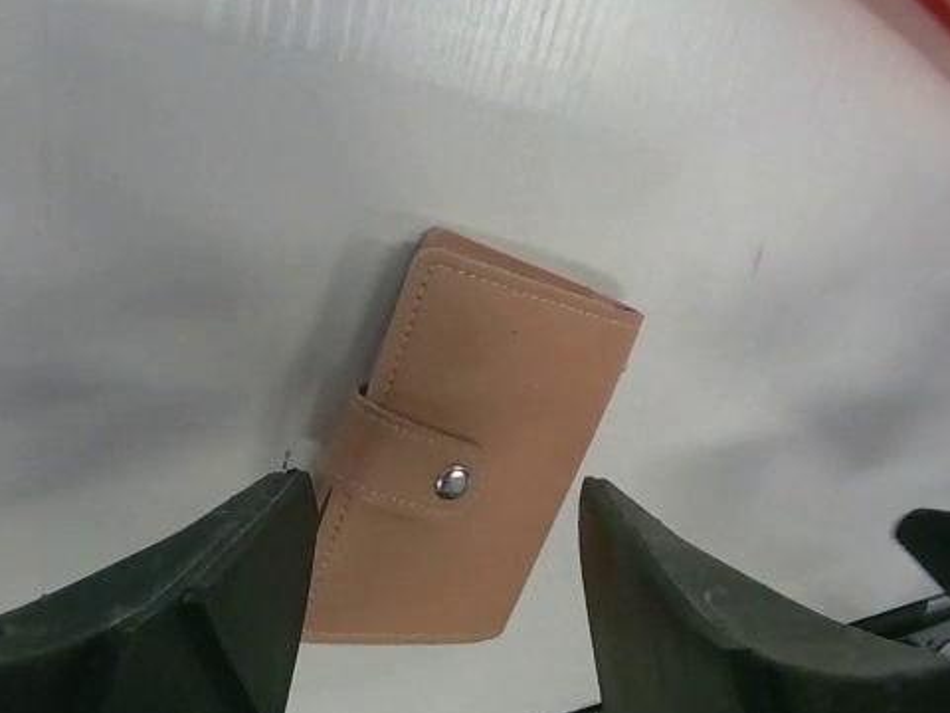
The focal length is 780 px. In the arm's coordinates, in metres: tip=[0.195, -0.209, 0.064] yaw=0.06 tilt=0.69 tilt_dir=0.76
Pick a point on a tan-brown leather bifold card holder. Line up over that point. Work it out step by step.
Tan-brown leather bifold card holder: at (448, 468)
Spot straight below the gripper: (347, 405)
Offset right in the image: about 0.022 m
Offset up in the image: about -0.020 m
Image right, in the arm's axes = (cos(yaw), sin(yaw)) = (cos(0.06), sin(0.06)) = (0.998, 0.060)
Image up, in the arm's axes = (-sin(yaw), cos(yaw)) = (-0.060, 0.998)
Move = offset right * image right + offset up * image up = 0.022 * (0.998, 0.060) + (-0.020) * (-0.060, 0.998) = (0.023, -0.019) m
New position = tip + move = (0.195, -0.209) + (0.023, -0.019) = (0.218, -0.228) m
Length of the move = sqrt(0.023^2 + (-0.019)^2) = 0.030 m
Lined up to begin with (within 0.02 m)? 0.030 >= 0.02, so no
